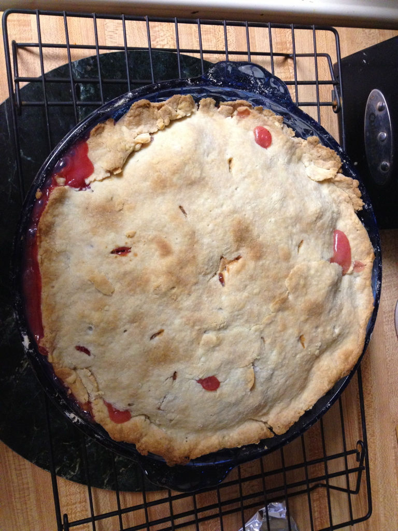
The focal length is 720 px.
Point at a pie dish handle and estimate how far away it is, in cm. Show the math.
Position in the image: (185, 473)
Opposite edges: (144, 471), (226, 474)
Span in pixels = √((226 − 144)² + (474 − 471)²) = 82 px
Actual span ≈ 5.8 cm
Distance from the camera = focal length × actual span ÷ span in pixels = 720 × 5.8 ÷ 82 = 50.9 cm
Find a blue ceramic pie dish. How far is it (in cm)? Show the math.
Position in the image: (220, 89)
Opposite edges: (156, 481), (226, 61)
Span in pixels = √((226 − 156)² + (481 − 61)²) = 426 px
Actual span ≈ 29.7 cm
Distance from the camera = focal length × actual span ÷ span in pixels = 720 × 29.7 ÷ 426 = 50.2 cm
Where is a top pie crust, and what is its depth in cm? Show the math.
Position in the image: (183, 265)
Opposite edges: (180, 462), (223, 103)
Span in pixels = √((223 − 180)² + (462 − 103)²) = 362 px
Actual span ≈ 24.4 cm
Distance from the camera = focal length × actual span ÷ span in pixels = 720 × 24.4 ÷ 362 = 48.5 cm
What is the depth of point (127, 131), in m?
0.476
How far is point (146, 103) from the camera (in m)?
0.473
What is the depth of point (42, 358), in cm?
47.4
